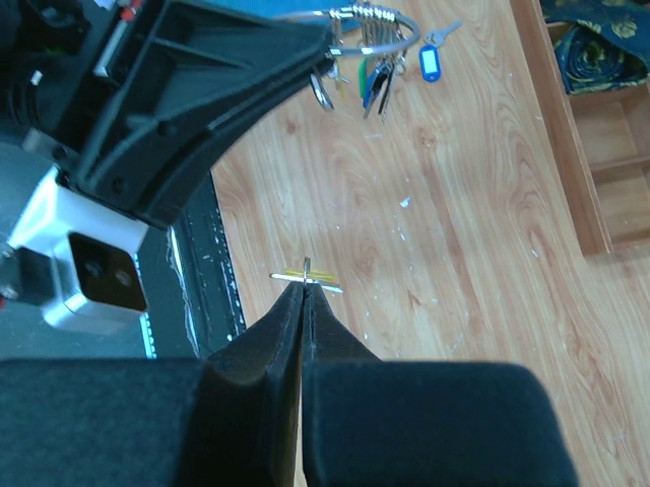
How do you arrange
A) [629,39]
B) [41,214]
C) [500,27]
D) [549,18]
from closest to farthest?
[41,214]
[629,39]
[549,18]
[500,27]

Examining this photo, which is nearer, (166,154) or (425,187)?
(166,154)

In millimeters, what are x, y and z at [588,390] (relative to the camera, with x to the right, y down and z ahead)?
(294, 165, 431)

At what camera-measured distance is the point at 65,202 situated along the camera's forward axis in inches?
7.01

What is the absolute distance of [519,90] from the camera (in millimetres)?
482

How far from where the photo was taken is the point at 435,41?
50.0 centimetres

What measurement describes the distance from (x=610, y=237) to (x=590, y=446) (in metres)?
0.231

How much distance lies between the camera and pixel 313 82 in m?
0.179

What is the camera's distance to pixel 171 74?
18.8 centimetres

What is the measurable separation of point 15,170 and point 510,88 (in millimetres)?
664

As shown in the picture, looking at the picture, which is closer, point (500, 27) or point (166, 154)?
point (166, 154)

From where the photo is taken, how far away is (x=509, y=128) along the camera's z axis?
0.477 m

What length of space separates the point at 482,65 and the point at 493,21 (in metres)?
0.061

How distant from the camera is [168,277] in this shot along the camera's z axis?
497mm

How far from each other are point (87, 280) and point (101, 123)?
7.1 centimetres

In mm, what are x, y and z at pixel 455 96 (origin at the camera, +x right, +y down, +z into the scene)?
(166, -179, 490)

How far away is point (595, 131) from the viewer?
461mm
